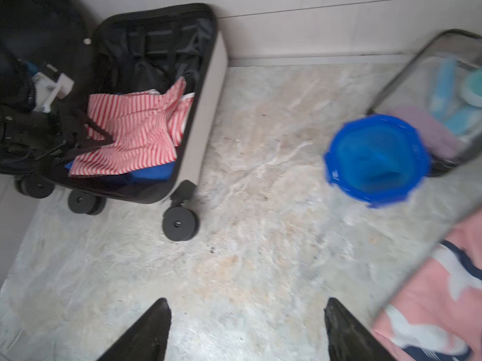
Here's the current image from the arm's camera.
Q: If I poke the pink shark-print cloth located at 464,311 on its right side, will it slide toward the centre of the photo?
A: yes
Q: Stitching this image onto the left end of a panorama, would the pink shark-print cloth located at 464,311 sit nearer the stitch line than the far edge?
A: yes
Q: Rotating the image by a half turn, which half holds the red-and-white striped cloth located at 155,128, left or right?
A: right
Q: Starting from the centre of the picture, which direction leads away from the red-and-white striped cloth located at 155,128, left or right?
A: right
